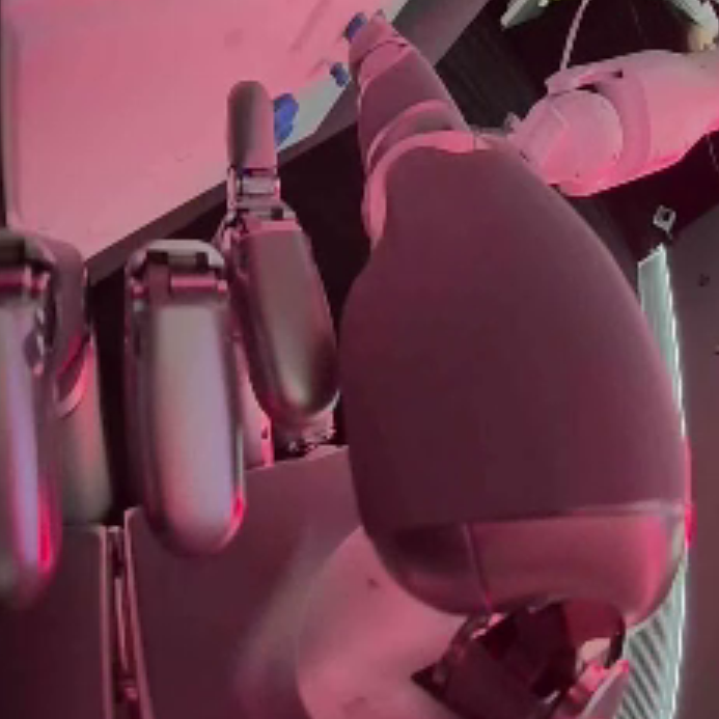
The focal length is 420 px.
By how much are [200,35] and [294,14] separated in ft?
0.265

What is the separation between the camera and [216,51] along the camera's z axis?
0.210 meters

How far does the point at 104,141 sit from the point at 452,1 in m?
0.512

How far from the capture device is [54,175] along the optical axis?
0.184m

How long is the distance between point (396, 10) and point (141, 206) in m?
0.297

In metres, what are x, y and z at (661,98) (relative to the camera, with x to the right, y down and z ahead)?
(0.317, -0.191, 0.326)

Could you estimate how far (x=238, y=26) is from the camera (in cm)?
20.4

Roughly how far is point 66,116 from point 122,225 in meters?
0.157

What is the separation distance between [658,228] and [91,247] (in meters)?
3.708

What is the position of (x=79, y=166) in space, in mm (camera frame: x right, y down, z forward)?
(-164, -81, 197)

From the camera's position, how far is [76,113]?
0.526ft

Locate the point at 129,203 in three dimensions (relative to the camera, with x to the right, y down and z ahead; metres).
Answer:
(-0.180, -0.089, 0.284)

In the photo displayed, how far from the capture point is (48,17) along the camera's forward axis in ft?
0.345

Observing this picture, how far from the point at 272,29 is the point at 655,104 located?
0.377 m

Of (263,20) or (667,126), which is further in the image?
(667,126)

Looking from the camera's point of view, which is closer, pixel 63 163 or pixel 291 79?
pixel 63 163

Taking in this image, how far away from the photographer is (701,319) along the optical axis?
2.207m

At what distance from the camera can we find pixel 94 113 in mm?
172

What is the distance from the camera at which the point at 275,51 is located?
25.9 centimetres

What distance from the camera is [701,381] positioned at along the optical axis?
79.49 inches
